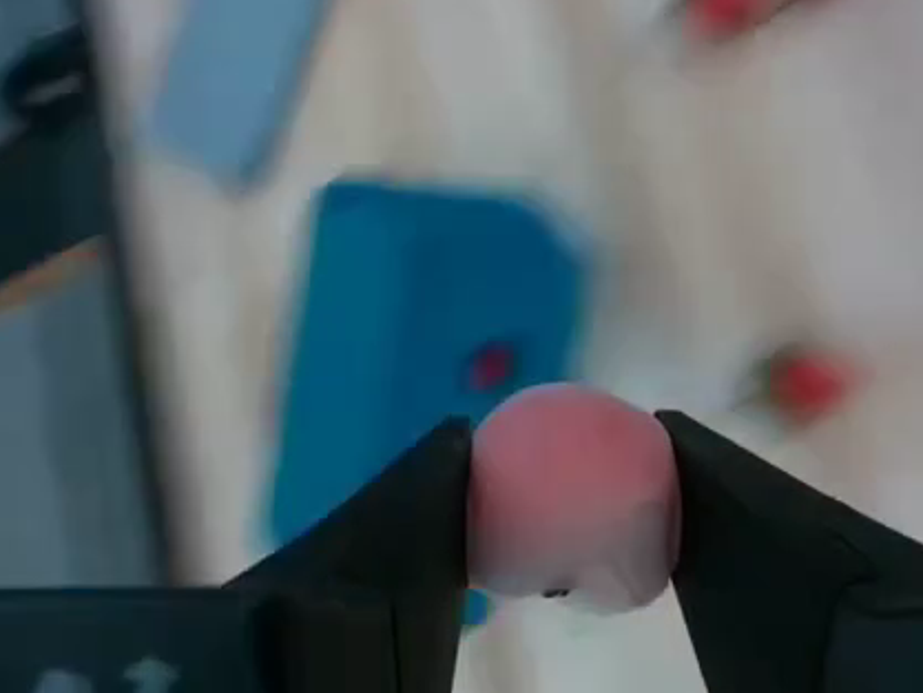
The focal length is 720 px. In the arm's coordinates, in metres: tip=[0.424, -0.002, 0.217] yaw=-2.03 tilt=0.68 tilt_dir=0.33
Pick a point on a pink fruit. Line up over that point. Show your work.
Pink fruit: at (569, 497)
Going straight down, the gripper lands at: (560, 446)
Offset right in the picture ≈ 0.009 m
Offset up in the picture ≈ -0.005 m
Picture right, in the arm's axes = (cos(yaw), sin(yaw)) = (cos(-2.03), sin(-2.03)) = (-0.443, -0.896)
Picture up, in the arm's axes = (-sin(yaw), cos(yaw)) = (0.896, -0.443)
Move = offset right × picture right + offset up × picture up = 0.009 × (-0.443, -0.896) + (-0.005) × (0.896, -0.443) = (-0.008, -0.006) m
Target = tip + move = (0.424, -0.002) + (-0.008, -0.006) = (0.416, -0.008) m
Distance to move = √((-0.008)² + (-0.006)²) = 0.010 m
Already lined up (within 0.02 m)? 0.010 < 0.02, so yes
